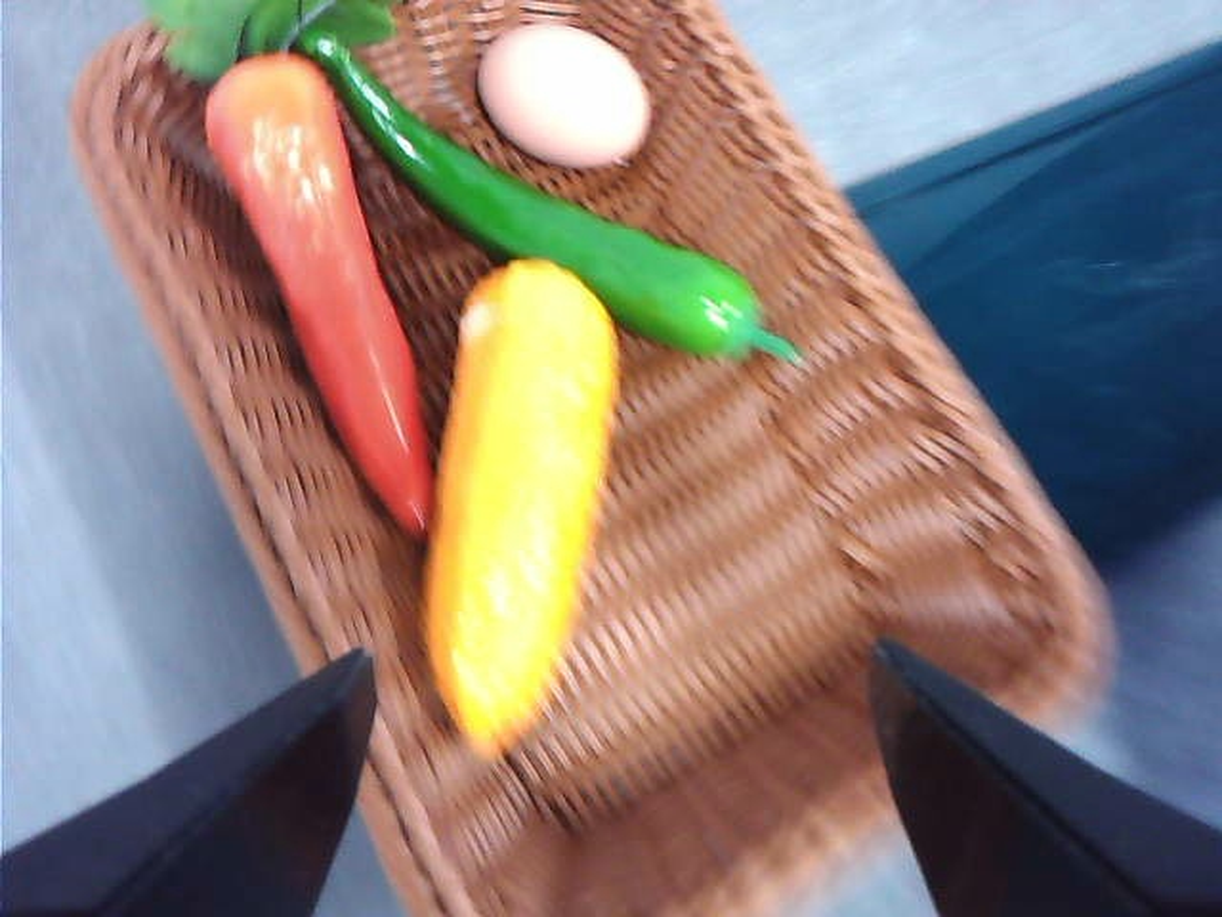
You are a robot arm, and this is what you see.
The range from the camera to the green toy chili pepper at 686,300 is 27.5 cm.
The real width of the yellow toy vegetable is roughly 4.6 cm.
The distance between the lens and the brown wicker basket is 27.1 cm.
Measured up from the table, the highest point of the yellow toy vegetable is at 5.7 cm.
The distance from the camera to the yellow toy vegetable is 24.7 cm.
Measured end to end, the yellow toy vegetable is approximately 14.2 cm.
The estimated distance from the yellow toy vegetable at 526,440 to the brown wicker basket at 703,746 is 11.1 cm.
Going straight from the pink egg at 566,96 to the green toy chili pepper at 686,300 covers 8.1 cm.
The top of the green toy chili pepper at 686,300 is 6.2 cm above the table.
